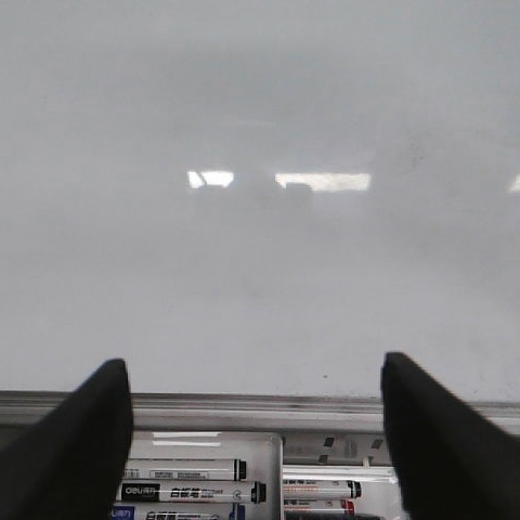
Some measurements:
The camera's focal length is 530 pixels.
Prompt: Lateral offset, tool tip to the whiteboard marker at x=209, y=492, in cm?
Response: My estimate is 3.5 centimetres to the left.

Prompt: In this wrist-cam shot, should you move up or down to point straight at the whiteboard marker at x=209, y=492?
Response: Down, in the image.

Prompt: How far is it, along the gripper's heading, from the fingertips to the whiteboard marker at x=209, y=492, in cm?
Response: 21.5 centimetres in the pointing direction.

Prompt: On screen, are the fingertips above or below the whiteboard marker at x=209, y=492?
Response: In the 2D image, the fingertips are above the whiteboard marker at x=209, y=492.

